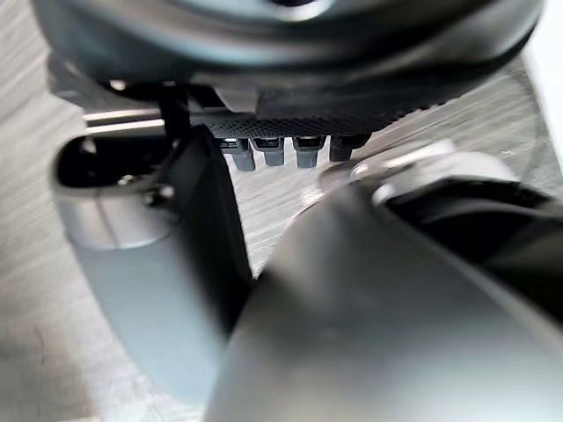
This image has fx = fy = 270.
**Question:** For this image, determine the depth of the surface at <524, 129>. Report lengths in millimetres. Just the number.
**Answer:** 502

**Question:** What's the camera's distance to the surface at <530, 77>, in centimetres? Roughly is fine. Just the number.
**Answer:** 46

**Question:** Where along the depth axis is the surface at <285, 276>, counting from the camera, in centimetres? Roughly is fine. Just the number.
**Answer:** 7

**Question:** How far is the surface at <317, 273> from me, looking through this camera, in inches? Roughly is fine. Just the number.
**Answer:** 3

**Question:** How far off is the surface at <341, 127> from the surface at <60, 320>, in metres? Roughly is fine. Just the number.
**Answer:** 1.05

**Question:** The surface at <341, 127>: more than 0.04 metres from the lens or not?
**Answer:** Yes

